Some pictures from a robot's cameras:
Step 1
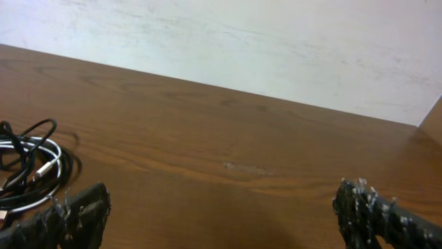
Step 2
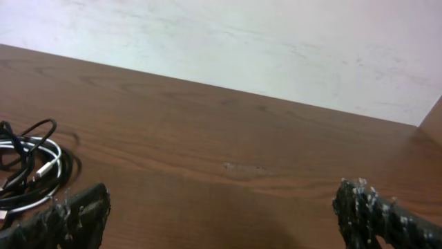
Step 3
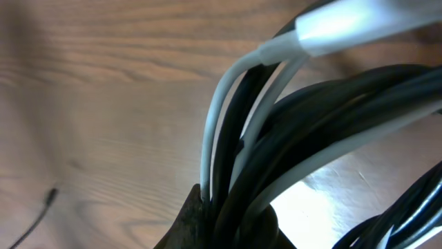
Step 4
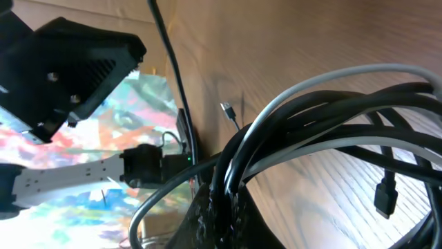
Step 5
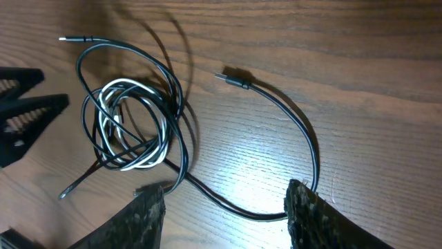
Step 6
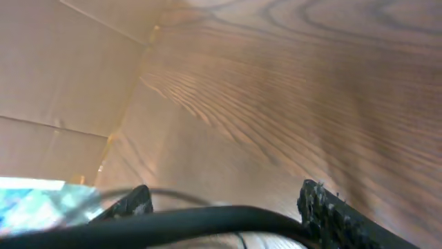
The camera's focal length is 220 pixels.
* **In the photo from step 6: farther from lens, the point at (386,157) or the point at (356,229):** The point at (386,157).
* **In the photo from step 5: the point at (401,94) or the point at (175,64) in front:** The point at (401,94).
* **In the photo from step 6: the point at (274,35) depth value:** 402 mm.
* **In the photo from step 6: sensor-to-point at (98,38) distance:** 735 mm.
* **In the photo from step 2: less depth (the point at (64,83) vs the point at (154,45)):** The point at (64,83).
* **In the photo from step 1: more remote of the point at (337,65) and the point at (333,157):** The point at (337,65).
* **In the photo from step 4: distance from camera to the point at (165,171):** 469 mm.
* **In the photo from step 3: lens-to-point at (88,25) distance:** 259 mm.
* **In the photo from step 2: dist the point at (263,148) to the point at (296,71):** 268 mm.
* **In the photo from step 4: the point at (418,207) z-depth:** 153 mm.
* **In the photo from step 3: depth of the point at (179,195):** 269 mm.
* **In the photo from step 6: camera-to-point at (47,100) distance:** 712 mm.
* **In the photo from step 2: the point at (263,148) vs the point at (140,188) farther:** The point at (263,148).
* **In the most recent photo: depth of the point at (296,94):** 338 mm.
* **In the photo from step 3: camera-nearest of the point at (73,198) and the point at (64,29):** The point at (64,29).
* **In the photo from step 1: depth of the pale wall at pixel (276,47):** 544 mm.
